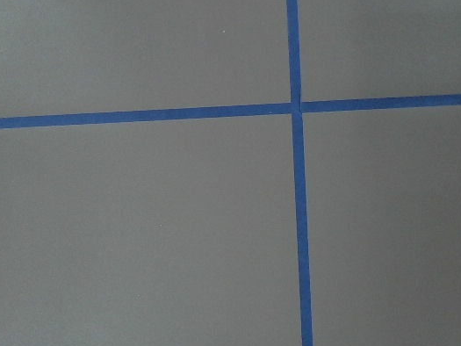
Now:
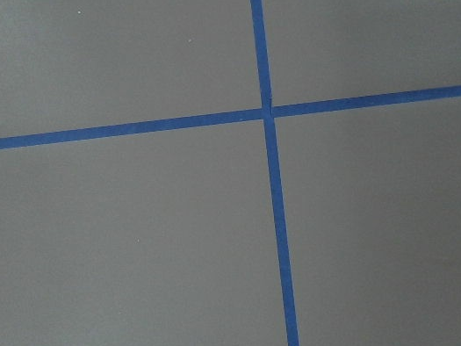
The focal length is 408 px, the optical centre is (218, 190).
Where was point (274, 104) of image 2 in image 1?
[303, 100]
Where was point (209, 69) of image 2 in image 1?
[241, 61]
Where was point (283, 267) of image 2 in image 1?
[301, 261]
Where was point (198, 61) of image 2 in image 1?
[230, 52]
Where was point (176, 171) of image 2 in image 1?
[202, 160]
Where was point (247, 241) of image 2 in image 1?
[267, 232]
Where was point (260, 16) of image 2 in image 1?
[294, 12]
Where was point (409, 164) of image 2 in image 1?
[433, 167]
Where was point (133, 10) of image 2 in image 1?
out of view
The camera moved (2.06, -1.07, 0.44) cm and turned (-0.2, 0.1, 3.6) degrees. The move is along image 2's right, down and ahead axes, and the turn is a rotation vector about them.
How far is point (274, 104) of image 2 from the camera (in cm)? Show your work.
Match in image 1: (303, 100)
Lens distortion: small
Without the rotation = (303, 100) rotated by (0.2, -0.1, -3.6) degrees = (296, 93)
Parallax in x = 296 - 274 = 22 px
Pixels from centre = 296 - 218 = 78 px
Depth = (focal length * move right - pixels from centre * move ahead) / parallax = (408 * 2.06 - 78 * 0.44) / 22 = (840.48 - 34.32) / 22 = 806.16 / 22 = 36.6 cm
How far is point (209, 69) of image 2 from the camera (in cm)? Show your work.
Match in image 1: (241, 61)
Lens distortion: small
Without the rotation = (241, 61) rotated by (0.2, -0.1, -3.6) degrees = (232, 58)
Parallax in x = 232 - 209 = 23 px
Pixels from centre = 232 - 218 = 14 px
Depth = (focal length * move right - pixels from centre * move ahead) / parallax = (408 * 2.06 - 14 * 0.44) / 23 = (840.48 - 6.16) / 23 = 834.32 / 23 = 36.3 cm
